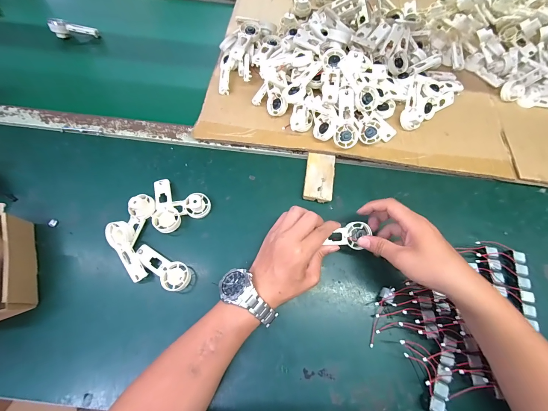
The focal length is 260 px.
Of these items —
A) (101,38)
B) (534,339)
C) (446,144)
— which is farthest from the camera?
(101,38)

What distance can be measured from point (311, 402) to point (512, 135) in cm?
57.7

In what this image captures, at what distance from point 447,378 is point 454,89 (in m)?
0.506

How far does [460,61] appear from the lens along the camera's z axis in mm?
532

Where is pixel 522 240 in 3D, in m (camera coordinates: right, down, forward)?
(0.411, 0.058, 0.427)

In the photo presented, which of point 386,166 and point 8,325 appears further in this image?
point 386,166

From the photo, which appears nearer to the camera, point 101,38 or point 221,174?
point 221,174

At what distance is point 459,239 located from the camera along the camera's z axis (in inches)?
17.01

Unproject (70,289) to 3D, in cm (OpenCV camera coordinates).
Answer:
(-29.6, 12.2, 37.6)

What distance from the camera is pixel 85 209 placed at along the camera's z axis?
431mm

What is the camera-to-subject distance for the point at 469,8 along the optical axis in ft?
1.906

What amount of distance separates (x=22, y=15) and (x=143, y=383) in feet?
2.938

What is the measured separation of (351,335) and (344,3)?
0.645 metres

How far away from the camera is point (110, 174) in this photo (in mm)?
453

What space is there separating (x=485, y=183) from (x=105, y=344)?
2.175 ft

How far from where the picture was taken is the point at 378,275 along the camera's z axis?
15.52 inches

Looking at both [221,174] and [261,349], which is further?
[221,174]

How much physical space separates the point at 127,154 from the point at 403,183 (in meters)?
0.495

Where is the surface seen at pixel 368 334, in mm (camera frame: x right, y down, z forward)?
(135, 185, 371)

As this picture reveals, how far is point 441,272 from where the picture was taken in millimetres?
296

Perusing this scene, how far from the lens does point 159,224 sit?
1.298ft

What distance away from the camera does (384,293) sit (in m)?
0.381

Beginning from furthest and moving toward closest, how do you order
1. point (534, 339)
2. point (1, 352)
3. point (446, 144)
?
point (446, 144), point (1, 352), point (534, 339)
